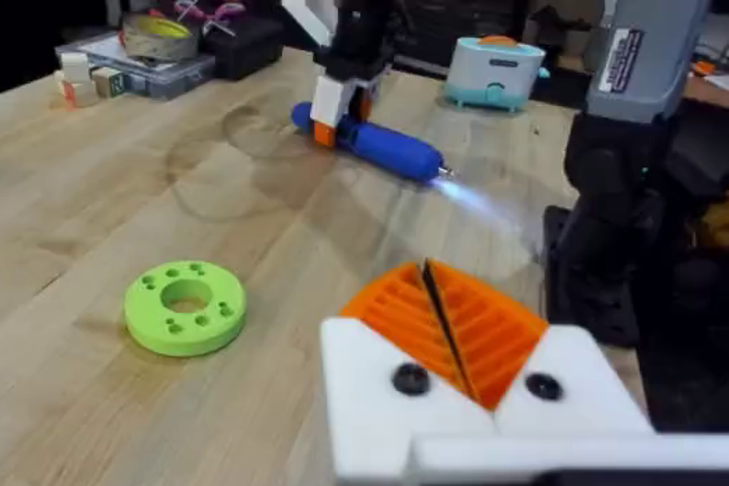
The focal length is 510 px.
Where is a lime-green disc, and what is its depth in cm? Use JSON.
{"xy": [185, 299], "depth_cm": 39.4}
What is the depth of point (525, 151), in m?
0.698
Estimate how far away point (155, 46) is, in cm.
70.3
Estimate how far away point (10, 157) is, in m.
0.544
